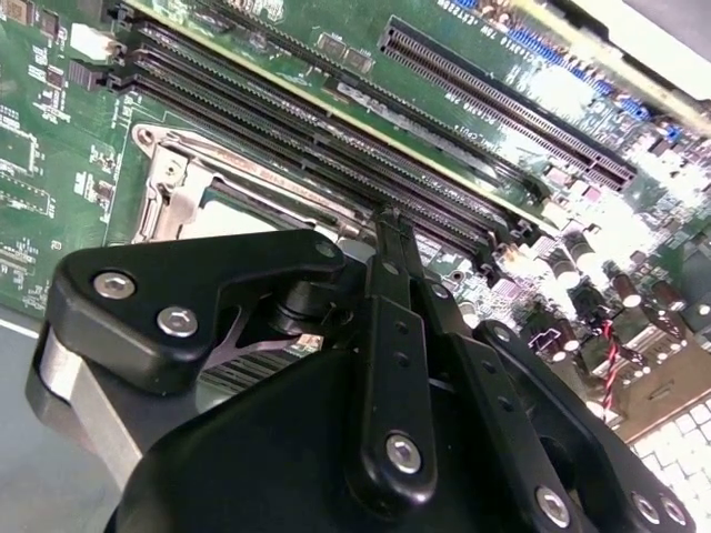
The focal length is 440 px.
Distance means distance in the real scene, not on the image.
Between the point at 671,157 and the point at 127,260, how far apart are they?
0.161 m

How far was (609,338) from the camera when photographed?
157 mm

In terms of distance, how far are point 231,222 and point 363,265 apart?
62mm

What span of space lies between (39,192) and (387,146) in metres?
0.137

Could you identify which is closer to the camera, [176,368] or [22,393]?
[176,368]

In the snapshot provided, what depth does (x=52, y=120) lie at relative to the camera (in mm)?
153

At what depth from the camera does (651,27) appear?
0.207ft

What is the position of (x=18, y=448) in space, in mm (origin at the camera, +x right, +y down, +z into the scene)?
(-133, 73, 173)

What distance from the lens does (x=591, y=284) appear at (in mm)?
172

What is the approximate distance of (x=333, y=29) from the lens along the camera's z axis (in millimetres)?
129

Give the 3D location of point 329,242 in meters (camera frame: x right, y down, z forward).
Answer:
(-0.007, -0.006, 0.119)

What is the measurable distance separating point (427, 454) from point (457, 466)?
0.013 m

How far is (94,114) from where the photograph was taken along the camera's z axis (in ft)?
0.492

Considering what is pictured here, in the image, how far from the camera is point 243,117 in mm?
146

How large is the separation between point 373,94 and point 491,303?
9.7 centimetres

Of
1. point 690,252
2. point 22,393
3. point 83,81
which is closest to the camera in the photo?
point 83,81

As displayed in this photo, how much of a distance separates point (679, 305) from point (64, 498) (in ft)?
0.802

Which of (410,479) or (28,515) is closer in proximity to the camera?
(410,479)

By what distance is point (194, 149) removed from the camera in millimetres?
151

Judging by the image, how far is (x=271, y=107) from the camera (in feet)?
0.460

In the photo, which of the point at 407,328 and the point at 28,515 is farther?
the point at 28,515

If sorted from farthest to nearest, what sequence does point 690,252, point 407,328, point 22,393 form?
point 22,393, point 690,252, point 407,328

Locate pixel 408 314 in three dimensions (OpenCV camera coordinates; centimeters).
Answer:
(1.2, 1.1, 9.9)
